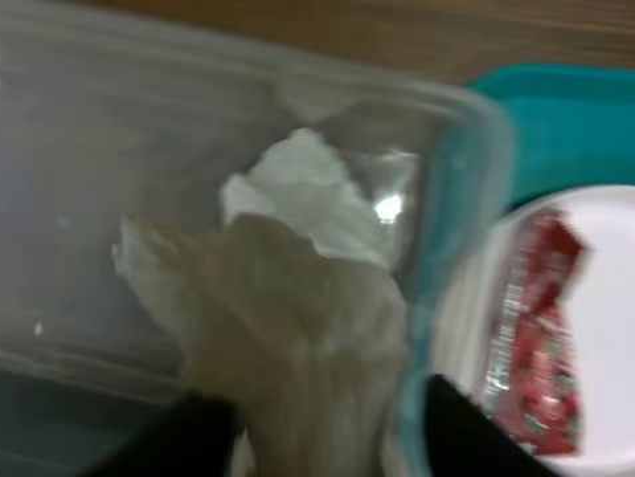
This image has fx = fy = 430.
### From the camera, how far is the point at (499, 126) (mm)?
242 millimetres

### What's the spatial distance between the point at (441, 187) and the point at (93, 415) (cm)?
25.8 centimetres

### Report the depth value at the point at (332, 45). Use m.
0.249 metres

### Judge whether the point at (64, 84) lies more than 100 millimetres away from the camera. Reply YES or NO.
YES

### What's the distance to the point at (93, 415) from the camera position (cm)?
27.6 centimetres

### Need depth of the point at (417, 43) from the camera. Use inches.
9.6 inches

